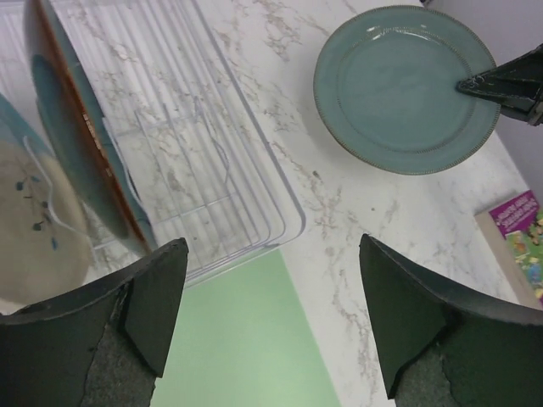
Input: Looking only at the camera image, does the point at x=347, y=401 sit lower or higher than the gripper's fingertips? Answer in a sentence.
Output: The point at x=347, y=401 is lower in the camera image.
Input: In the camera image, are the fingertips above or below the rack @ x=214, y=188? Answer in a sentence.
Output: In the camera image, the fingertips are below the rack @ x=214, y=188.
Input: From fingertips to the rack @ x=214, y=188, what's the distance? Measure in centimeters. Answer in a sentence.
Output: From the end effector fingertips to the rack @ x=214, y=188 it is 26.9 centimeters.
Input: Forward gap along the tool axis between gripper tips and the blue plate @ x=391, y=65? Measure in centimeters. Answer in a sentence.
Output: For the fingertips to be even with the blue plate @ x=391, y=65, the arm must advance 31.2 centimeters.
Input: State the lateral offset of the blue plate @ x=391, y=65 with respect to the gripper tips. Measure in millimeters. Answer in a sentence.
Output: To be in line with the blue plate @ x=391, y=65, the fingertips should slide 144 millimeters to the right.
